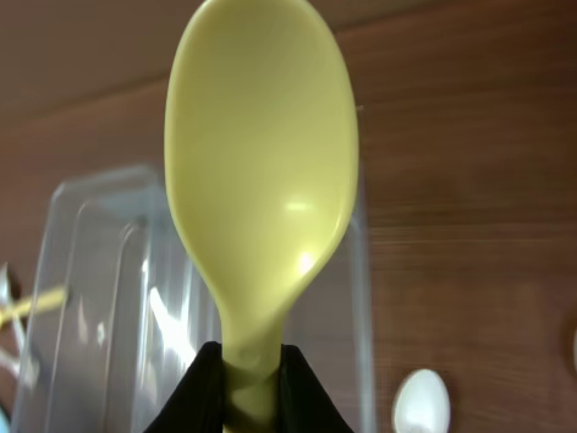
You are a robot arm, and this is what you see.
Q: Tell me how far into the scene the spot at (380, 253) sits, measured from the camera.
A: The spot at (380, 253) is at a depth of 36.0 cm.
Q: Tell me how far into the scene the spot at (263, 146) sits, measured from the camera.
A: The spot at (263, 146) is at a depth of 10.6 cm.
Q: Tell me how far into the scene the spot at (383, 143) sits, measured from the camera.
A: The spot at (383, 143) is at a depth of 39.2 cm.
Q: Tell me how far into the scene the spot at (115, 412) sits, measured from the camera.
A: The spot at (115, 412) is at a depth of 39.0 cm.
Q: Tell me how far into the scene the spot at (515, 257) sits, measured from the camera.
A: The spot at (515, 257) is at a depth of 32.7 cm.
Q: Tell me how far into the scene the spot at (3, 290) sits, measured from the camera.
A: The spot at (3, 290) is at a depth of 47.9 cm.
